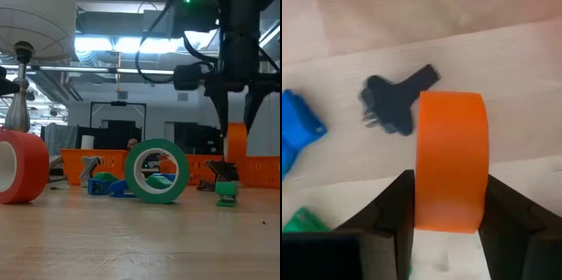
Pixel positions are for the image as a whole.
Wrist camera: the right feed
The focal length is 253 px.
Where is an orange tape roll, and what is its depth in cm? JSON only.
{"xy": [449, 159], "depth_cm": 8.1}
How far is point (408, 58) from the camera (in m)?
0.17
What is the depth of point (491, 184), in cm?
8.8
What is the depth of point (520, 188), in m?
0.19
